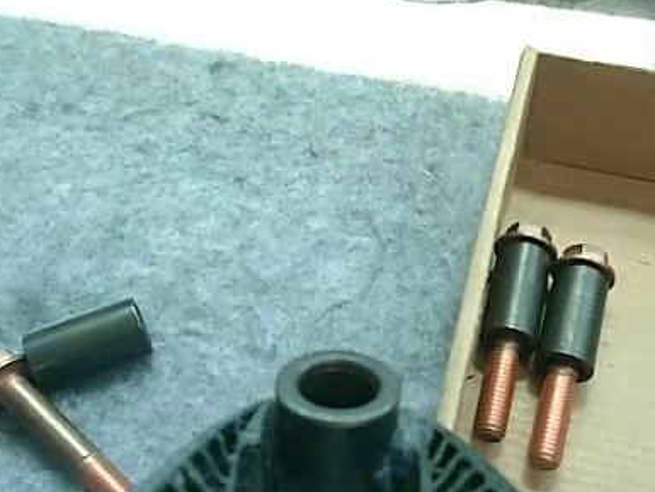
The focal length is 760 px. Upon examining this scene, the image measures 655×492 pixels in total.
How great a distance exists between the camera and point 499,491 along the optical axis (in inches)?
3.93

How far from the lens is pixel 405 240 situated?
0.272 meters

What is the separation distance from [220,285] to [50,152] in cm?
9.2

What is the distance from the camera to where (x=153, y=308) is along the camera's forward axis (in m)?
0.257

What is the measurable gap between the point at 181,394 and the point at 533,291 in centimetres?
11.4

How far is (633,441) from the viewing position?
22.3cm

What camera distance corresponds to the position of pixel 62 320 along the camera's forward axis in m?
0.241

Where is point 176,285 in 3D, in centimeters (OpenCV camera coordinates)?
(-5.1, 1.3, 26.3)

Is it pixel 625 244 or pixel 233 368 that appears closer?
pixel 233 368

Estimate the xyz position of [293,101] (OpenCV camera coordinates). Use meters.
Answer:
(-0.014, -0.059, 0.318)

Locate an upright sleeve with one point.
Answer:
(336, 402)

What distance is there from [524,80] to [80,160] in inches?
6.53

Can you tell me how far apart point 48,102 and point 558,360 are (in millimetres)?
223

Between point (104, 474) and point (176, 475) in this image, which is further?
point (104, 474)

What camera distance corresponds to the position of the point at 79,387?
24.1cm

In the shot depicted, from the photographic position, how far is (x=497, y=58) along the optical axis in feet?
1.090

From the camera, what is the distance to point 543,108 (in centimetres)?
27.2

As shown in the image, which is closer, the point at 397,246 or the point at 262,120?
the point at 397,246
